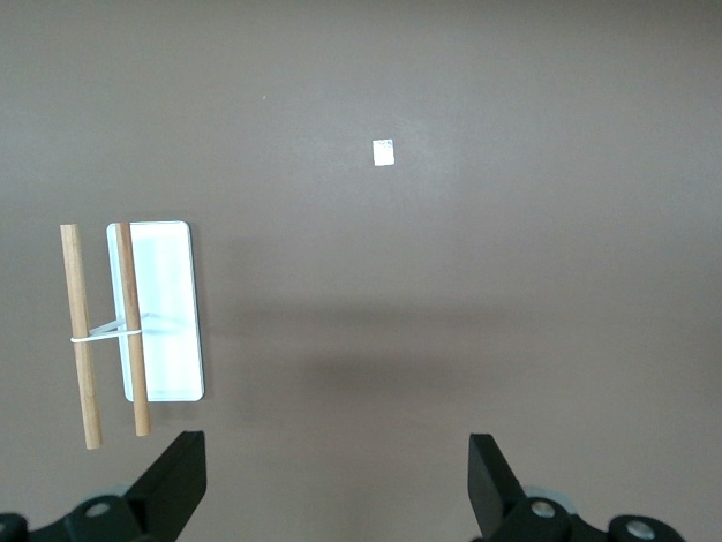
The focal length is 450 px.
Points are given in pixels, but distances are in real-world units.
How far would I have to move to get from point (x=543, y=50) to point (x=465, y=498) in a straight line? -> 0.588 m
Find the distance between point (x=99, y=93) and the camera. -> 0.563 m
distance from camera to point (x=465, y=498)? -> 0.608 m
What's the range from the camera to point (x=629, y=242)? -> 0.552 m
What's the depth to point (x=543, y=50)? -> 0.529 m
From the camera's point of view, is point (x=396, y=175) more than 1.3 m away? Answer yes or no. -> no
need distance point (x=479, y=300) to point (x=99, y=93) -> 0.546 m
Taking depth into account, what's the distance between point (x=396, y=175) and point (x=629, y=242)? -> 0.304 m
